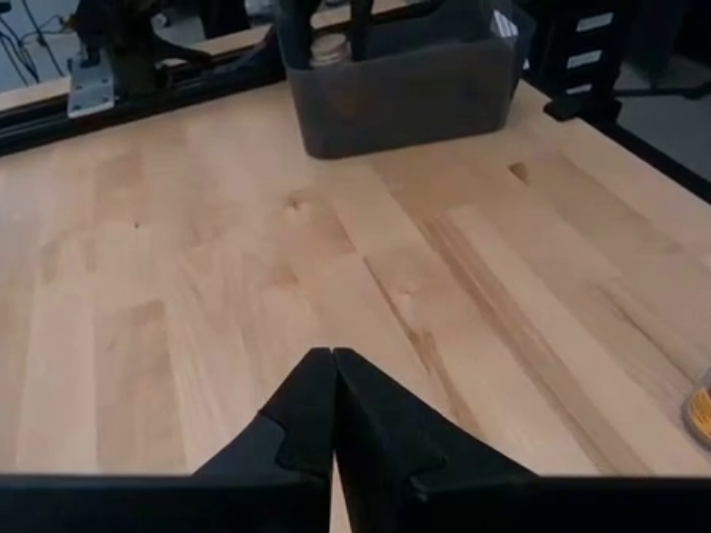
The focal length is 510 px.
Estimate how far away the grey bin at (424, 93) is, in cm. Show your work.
Real size ~ 18.4 cm
Edges: (293, 95), (525, 56)
Apparent size = sqrt((525 - 293)**2 + (95 - 56)**2) = 235 px
Depth = focal length * real size / apparent size = 510 * 18.4 / 235 = 39.9 cm
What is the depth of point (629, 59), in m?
1.968
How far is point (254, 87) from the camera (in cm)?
55.6
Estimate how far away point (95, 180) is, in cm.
47.4
